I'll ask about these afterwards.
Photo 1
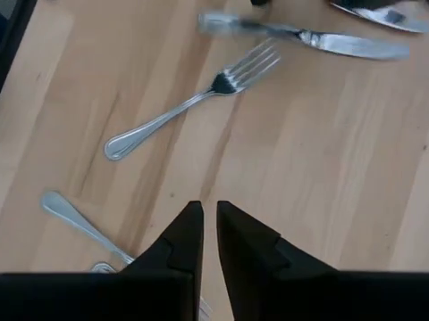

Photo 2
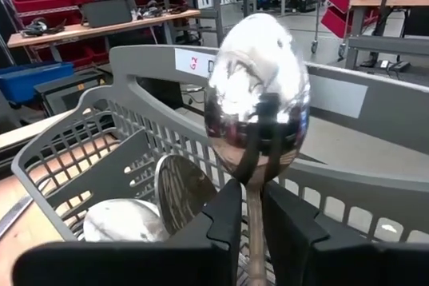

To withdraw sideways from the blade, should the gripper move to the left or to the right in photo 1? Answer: Left.
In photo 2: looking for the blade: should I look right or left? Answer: Left.
